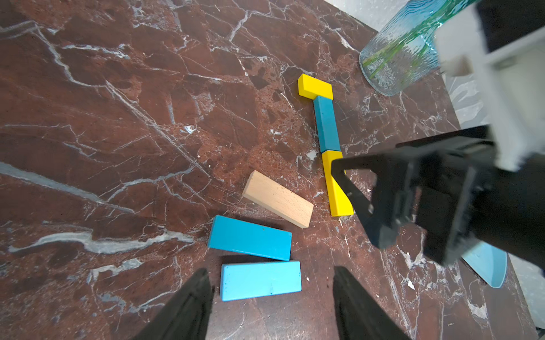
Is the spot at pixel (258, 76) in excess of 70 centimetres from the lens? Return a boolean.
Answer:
false
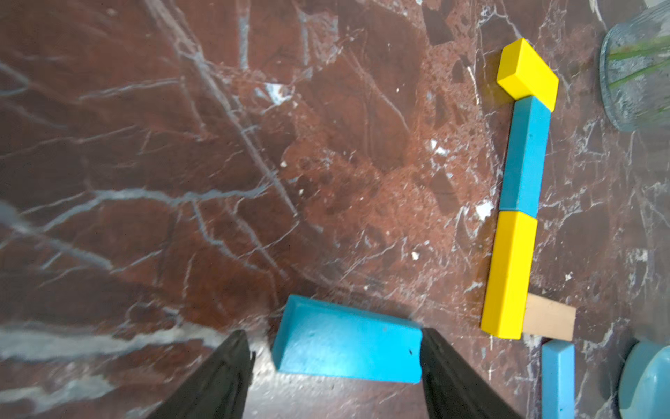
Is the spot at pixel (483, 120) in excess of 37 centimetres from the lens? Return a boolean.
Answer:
false
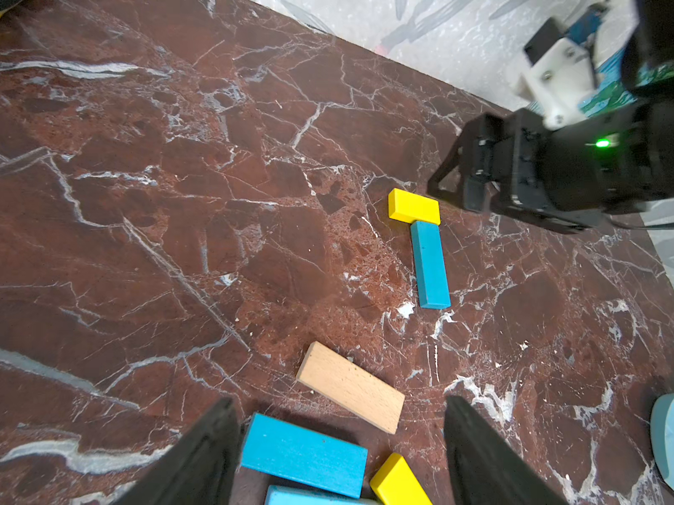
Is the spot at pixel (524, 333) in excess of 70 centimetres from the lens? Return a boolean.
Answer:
false
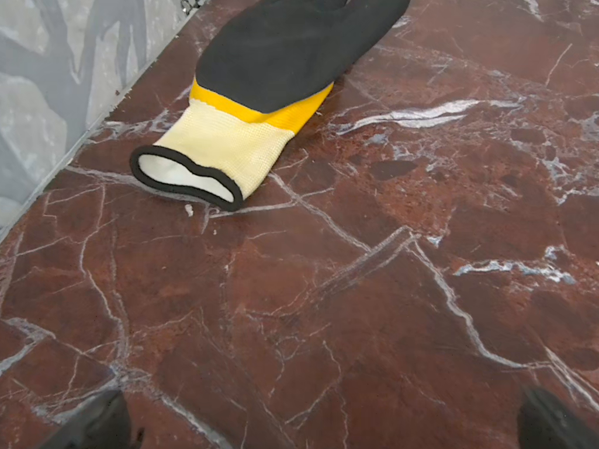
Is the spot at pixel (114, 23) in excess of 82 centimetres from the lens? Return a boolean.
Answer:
false
